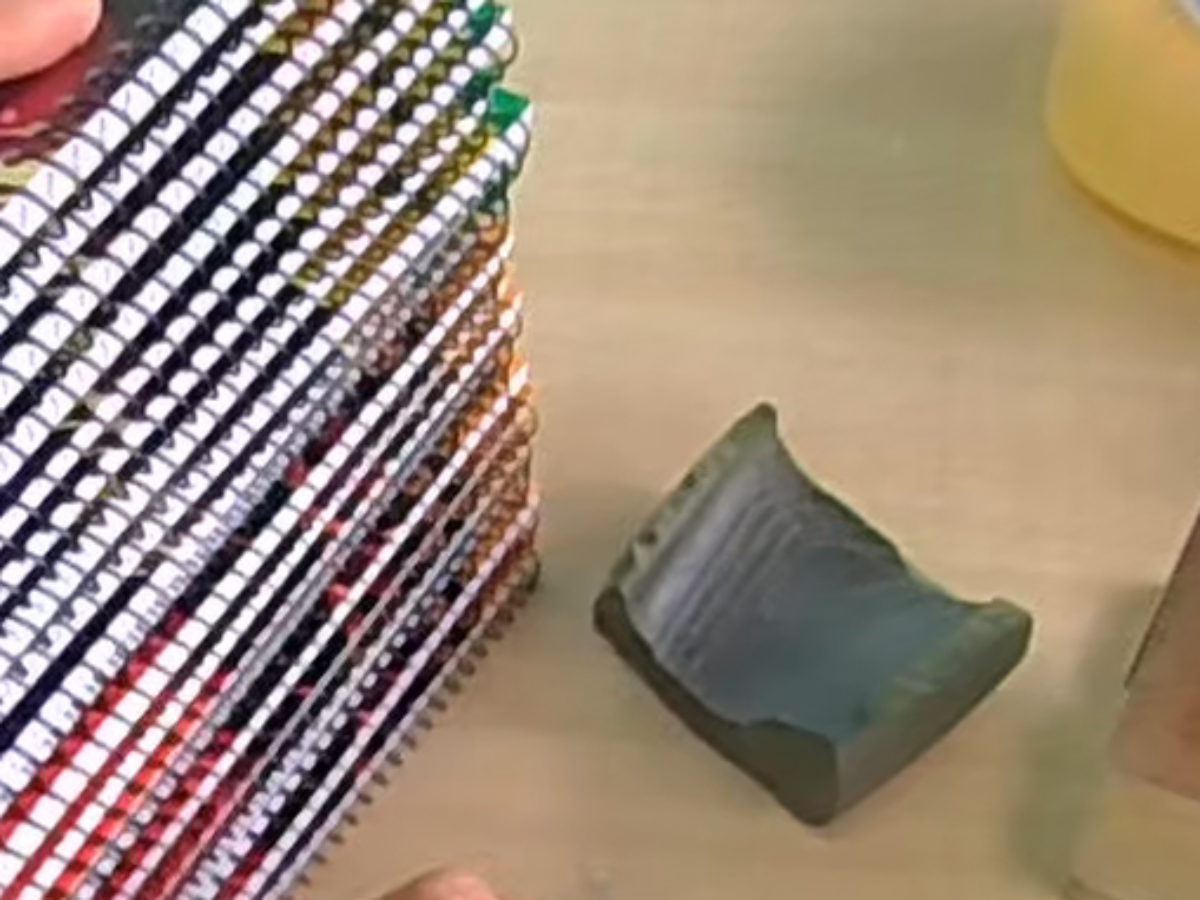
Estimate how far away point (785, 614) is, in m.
0.415
